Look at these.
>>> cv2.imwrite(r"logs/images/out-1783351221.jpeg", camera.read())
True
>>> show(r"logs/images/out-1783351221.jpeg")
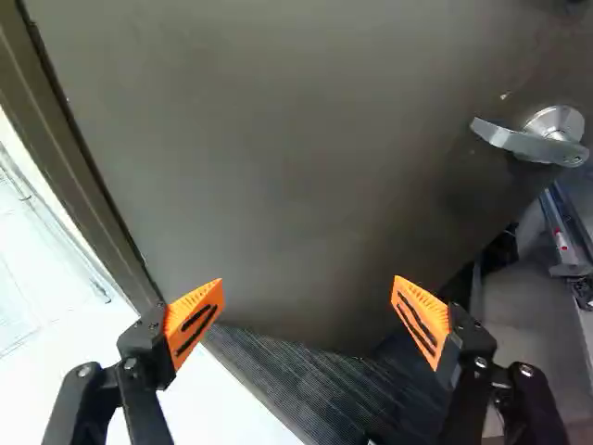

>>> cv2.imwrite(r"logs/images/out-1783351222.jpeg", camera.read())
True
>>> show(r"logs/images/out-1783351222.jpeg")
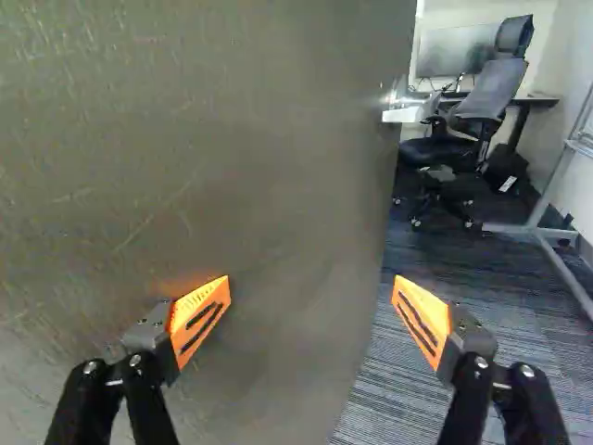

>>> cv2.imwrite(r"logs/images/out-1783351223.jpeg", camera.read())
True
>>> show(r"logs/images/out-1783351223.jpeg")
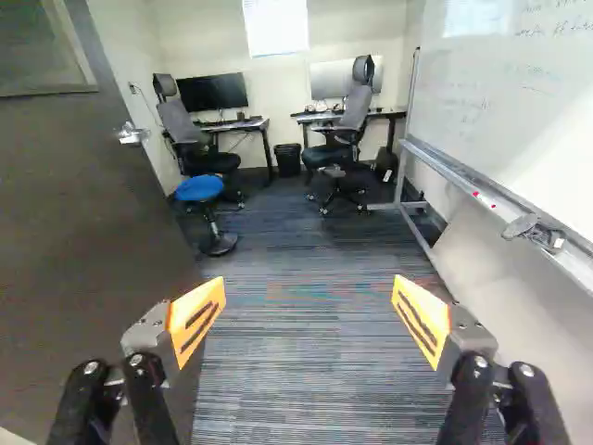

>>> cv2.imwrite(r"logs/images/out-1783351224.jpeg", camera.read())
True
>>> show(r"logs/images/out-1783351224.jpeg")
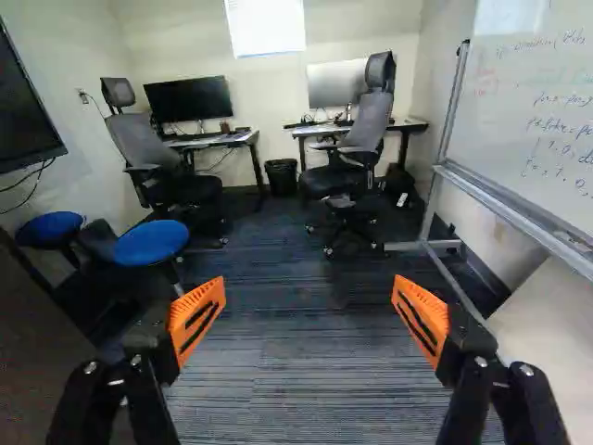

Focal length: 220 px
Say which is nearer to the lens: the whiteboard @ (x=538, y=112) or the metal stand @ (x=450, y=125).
The whiteboard.
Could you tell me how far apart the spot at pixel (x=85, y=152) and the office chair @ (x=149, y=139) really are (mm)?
562 mm.
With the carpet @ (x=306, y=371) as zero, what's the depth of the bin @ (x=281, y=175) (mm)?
1504 mm.
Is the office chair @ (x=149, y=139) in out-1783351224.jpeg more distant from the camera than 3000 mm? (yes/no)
No.
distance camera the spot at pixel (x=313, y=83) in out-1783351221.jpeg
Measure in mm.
304 mm.
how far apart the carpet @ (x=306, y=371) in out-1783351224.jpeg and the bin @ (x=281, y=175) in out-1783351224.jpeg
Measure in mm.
1998 mm.
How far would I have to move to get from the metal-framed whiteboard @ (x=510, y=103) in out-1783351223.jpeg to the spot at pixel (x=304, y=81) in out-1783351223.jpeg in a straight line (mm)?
2524 mm.
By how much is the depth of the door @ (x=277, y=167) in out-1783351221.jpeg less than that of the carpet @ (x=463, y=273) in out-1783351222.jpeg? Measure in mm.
893 mm.
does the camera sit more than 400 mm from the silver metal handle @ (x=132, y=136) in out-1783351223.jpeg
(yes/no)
Yes.
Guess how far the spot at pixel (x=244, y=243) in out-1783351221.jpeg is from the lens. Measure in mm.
576 mm.
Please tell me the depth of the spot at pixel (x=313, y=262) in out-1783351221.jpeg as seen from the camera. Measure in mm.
577 mm.
